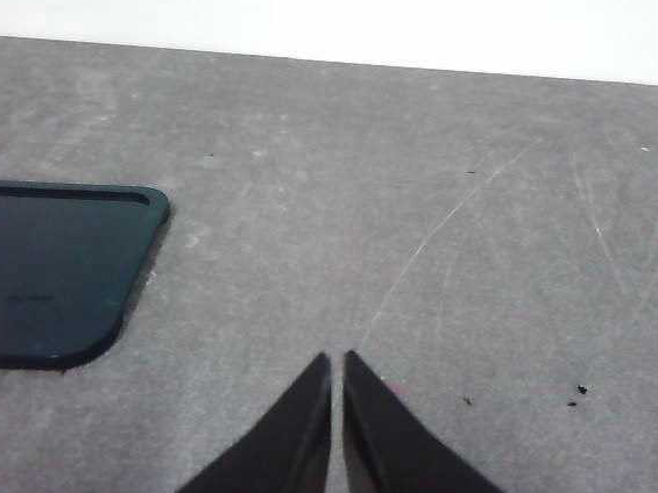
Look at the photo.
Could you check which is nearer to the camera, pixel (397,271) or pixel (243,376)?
Pixel (243,376)

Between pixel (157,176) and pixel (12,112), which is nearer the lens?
Pixel (157,176)

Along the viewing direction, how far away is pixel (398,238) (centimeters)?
About 36.8cm

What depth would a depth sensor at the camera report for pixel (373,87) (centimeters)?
About 61.8cm

